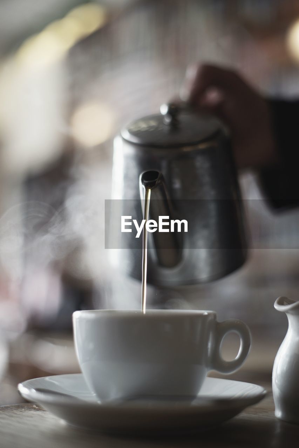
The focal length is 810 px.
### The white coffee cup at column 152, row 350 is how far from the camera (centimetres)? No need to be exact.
49

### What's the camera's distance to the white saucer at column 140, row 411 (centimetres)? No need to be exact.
43

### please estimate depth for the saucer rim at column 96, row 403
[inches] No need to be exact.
17

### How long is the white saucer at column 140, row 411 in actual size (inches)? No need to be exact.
5

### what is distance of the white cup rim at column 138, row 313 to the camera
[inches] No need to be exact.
19

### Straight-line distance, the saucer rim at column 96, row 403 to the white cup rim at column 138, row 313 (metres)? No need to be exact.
0.07

